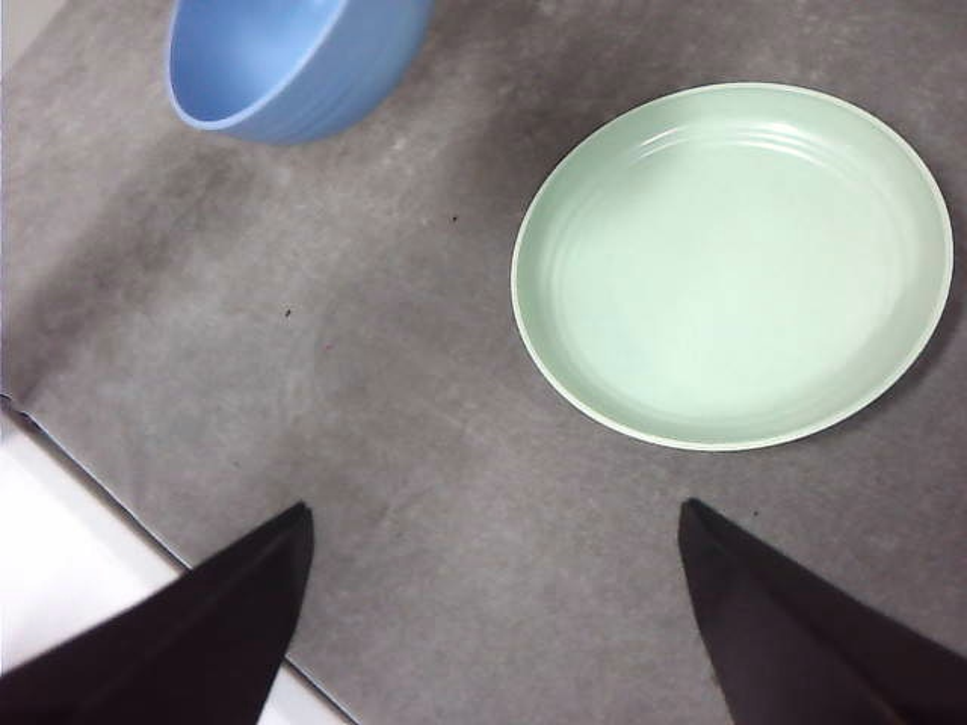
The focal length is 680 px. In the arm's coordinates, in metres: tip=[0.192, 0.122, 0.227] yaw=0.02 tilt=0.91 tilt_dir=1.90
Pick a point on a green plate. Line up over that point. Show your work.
Green plate: at (732, 265)
Going straight down, the gripper lands at: (666, 639)
Error right in the image ≈ 0.052 m
Error up in the image ≈ 0.173 m
Image right, in the arm's axes = (cos(yaw), sin(yaw)) = (cos(0.02), sin(0.02)) = (1.000, 0.020)
Image up, in the arm's axes = (-sin(yaw), cos(yaw)) = (-0.020, 1.000)
Move = error right × image right + error up × image up = 0.052 × (1.000, 0.020) + 0.173 × (-0.020, 1.000) = (0.049, 0.174) m
New position = tip + move = (0.192, 0.122) + (0.049, 0.174) = (0.241, 0.296) m
Distance to move = √(0.049² + 0.174²) = 0.181 m
Lined up before the move (within 0.02 m)? 0.181 ≥ 0.02, so no
